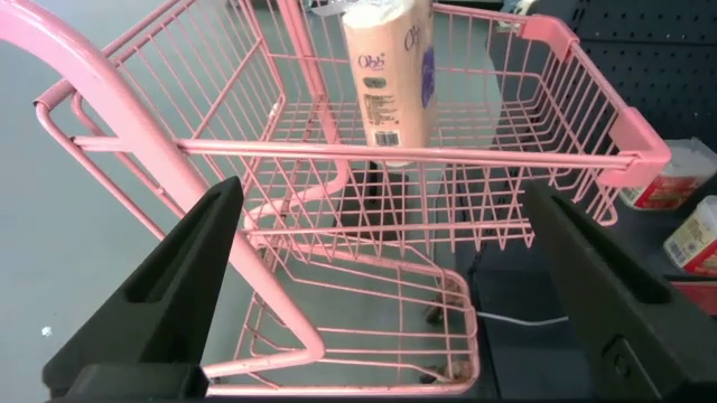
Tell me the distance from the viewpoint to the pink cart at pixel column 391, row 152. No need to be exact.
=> 266 mm
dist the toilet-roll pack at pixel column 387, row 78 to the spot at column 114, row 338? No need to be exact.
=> 363 mm
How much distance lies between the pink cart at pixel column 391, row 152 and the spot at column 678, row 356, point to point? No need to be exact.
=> 211 mm
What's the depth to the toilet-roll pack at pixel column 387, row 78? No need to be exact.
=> 387 mm
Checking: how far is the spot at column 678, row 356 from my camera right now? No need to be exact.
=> 68 mm
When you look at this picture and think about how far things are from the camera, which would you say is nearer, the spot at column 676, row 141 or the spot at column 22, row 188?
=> The spot at column 676, row 141
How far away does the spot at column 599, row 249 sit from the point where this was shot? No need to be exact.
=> 100 mm
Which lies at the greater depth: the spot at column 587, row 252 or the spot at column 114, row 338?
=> The spot at column 587, row 252
